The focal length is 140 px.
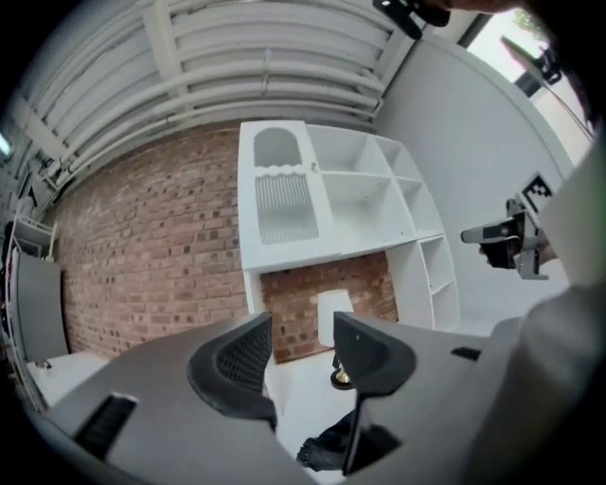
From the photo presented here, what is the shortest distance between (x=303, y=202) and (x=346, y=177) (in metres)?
0.259

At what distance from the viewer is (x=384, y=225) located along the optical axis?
708mm

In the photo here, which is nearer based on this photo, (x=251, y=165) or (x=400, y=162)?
(x=251, y=165)

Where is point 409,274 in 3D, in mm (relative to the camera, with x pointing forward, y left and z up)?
(599, -521, -159)

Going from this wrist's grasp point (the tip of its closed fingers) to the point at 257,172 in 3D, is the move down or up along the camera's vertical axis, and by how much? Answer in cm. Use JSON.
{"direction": "up", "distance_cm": 29.4}

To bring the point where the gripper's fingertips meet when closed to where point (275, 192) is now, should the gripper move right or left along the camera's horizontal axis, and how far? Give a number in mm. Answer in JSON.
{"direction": "left", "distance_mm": 101}

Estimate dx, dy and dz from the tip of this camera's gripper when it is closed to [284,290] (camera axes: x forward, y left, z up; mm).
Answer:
(575, 100, -188)

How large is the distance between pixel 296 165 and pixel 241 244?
0.346 metres

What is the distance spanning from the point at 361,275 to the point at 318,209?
51.7cm

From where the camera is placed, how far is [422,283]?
525 millimetres

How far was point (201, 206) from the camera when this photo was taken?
2.342 feet

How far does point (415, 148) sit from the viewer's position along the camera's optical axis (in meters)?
0.916

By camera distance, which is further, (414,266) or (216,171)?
(216,171)

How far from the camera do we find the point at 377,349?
6.3 centimetres

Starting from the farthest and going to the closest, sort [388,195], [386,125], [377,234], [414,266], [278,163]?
[386,125], [377,234], [388,195], [414,266], [278,163]

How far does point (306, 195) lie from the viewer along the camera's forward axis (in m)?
0.474

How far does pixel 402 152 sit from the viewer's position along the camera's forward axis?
2.478 ft

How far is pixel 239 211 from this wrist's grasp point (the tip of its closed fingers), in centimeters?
39.4

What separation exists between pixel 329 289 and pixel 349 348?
671mm

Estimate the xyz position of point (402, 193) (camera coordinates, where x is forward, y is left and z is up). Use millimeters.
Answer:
(781, -637, 307)

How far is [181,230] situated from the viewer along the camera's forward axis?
66.0 cm

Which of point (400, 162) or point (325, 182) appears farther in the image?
point (400, 162)

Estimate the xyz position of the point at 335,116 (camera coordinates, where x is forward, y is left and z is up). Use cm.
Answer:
(113.7, -32.3, 124.0)

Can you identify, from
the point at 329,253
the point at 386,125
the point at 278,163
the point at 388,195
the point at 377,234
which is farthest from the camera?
the point at 386,125

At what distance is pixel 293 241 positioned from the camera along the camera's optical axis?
0.426 metres

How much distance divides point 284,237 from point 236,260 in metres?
0.398

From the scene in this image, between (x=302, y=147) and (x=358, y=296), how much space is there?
789 millimetres
